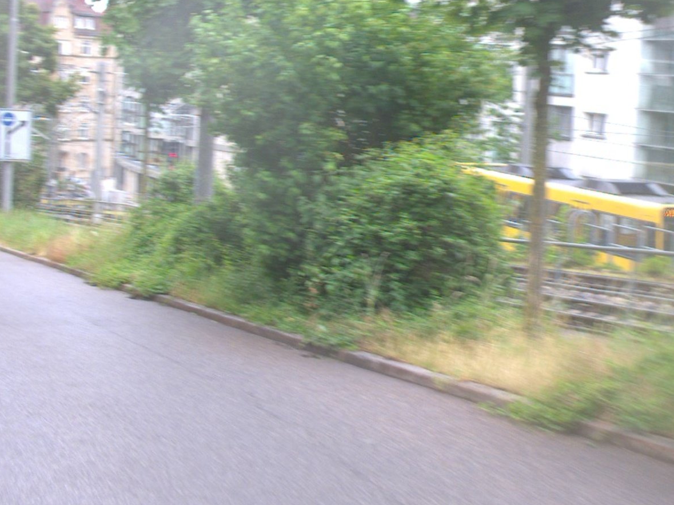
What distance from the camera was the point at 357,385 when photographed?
50.0 feet

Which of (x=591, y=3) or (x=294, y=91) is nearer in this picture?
(x=591, y=3)

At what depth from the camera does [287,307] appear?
857 inches

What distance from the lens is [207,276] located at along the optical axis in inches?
1002

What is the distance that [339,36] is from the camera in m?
20.6

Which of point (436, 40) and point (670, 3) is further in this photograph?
point (436, 40)

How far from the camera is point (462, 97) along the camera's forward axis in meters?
20.8

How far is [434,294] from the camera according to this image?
17928mm

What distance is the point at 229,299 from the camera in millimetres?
23765

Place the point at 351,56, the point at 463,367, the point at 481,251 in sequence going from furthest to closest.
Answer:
1. the point at 351,56
2. the point at 481,251
3. the point at 463,367

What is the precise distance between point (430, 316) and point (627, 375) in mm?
5494

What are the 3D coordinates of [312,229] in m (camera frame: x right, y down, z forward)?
(-0.27, -0.24, 21.24)

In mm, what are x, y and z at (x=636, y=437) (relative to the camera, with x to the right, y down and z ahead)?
(1751, 1075, 11416)

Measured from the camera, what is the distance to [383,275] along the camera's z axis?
18.2 m

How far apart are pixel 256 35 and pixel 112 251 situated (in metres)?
12.2

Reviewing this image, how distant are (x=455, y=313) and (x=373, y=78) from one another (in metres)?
4.94

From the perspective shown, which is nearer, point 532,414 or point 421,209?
point 532,414

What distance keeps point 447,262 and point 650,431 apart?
7132 mm

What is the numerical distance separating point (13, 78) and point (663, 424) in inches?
2034

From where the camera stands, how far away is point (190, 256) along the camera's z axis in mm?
27815

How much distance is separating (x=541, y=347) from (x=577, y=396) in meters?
2.04

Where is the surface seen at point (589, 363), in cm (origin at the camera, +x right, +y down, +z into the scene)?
(166, 72, 1284)

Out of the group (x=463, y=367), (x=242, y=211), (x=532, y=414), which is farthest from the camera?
(x=242, y=211)
